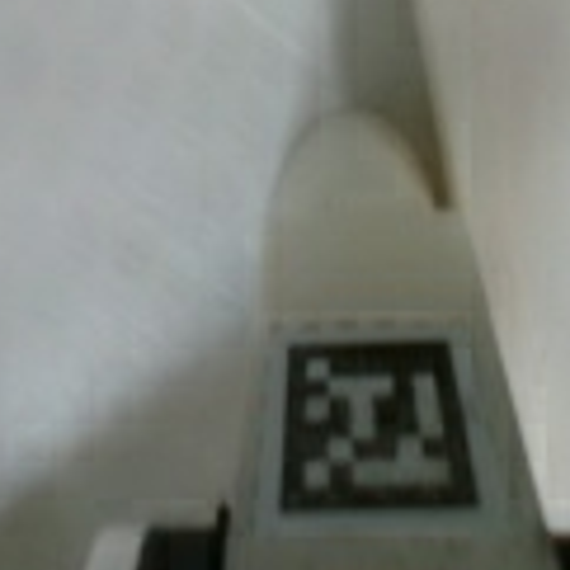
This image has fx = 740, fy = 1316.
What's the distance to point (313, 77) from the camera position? About 13.7 cm
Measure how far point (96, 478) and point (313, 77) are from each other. About 6.5 cm
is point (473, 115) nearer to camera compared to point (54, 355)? Yes
